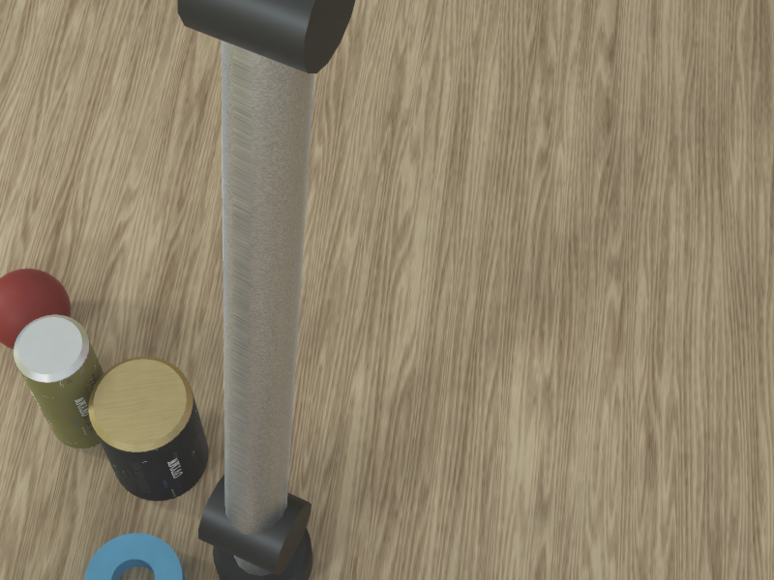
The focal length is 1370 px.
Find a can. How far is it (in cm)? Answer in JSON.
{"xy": [149, 427], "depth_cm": 96.0}
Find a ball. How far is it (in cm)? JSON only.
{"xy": [28, 301], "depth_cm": 105.9}
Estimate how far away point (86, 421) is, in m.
1.026
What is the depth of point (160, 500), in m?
1.044
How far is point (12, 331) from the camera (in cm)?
106.1
